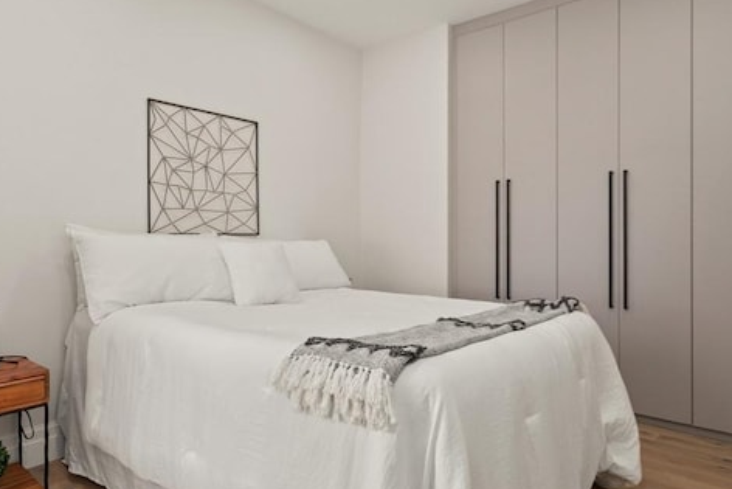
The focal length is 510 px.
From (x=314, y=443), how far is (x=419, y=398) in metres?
0.29

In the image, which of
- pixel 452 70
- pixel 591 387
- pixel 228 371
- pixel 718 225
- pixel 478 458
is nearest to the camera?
pixel 478 458

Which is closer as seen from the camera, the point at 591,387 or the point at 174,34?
the point at 591,387

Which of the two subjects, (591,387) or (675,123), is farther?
(675,123)

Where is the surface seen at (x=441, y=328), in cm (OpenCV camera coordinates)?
(23, 26, 159)

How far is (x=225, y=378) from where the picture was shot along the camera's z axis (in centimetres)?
145

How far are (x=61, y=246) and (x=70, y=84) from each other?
2.48ft

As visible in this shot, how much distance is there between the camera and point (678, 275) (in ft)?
9.21

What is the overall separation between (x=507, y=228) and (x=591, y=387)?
5.71 ft

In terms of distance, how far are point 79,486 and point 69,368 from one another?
1.67 ft

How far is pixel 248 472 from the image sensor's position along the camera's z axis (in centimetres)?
133

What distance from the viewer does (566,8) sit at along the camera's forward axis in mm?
3239

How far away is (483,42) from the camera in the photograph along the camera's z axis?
3597mm

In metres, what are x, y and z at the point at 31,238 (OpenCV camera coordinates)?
(-1.49, -0.03, 2.22)

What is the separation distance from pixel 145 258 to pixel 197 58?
1321 mm

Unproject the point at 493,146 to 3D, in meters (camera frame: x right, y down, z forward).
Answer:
(0.87, -0.66, 3.53)

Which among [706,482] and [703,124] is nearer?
[706,482]

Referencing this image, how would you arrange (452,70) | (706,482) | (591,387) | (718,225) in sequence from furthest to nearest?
(452,70) > (718,225) > (706,482) > (591,387)

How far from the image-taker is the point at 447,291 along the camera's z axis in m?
3.64

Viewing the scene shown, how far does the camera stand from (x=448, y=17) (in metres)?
3.60

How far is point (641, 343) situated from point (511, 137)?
151 centimetres

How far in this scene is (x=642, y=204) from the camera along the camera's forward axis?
2925mm

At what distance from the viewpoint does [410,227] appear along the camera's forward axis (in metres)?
3.84
